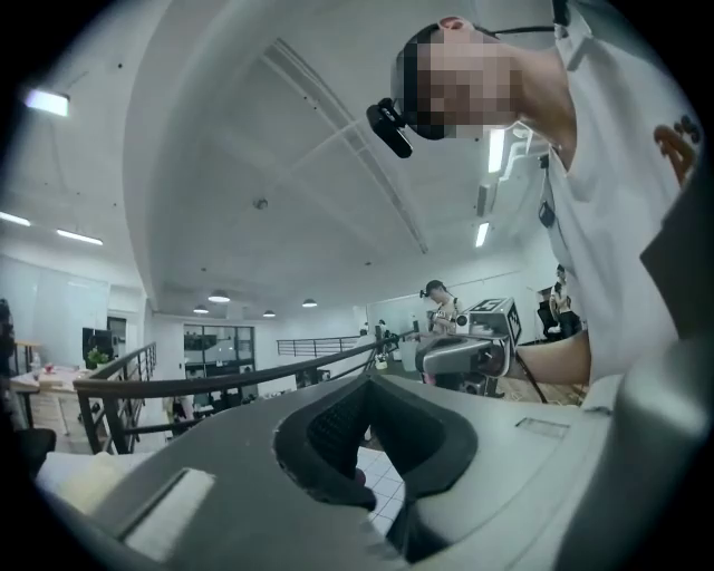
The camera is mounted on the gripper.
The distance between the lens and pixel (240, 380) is 3.2 ft.
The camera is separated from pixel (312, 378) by 4.7 ft.
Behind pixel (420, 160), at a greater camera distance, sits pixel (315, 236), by 6.0 ft.
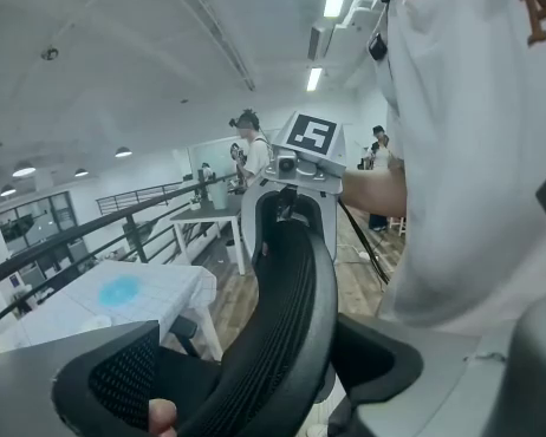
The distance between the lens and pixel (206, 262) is 7.9 ft.
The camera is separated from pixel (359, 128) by 16.7 ft.
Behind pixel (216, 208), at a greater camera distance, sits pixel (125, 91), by 2.2 ft.
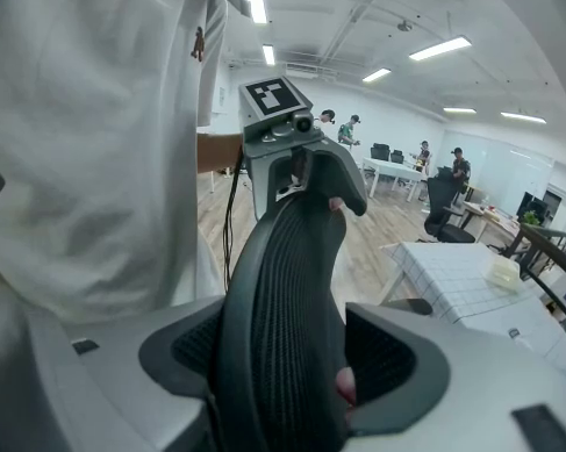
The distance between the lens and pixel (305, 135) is 0.6 ft.
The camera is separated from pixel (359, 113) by 16.0 ft.
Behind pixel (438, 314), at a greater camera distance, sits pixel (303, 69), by 12.0 ft.
